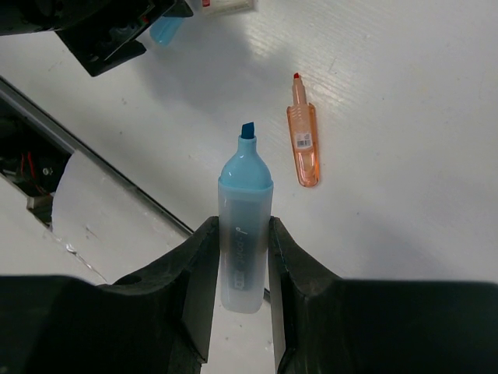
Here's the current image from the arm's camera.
What's the actual width across the orange marker? Use a full sentence.
Width-wise, the orange marker comes in at 1.1 inches.
Before I go further, how long is the orange marker? Use a full sentence.
Along its longest axis, the orange marker measures 4.5 inches.
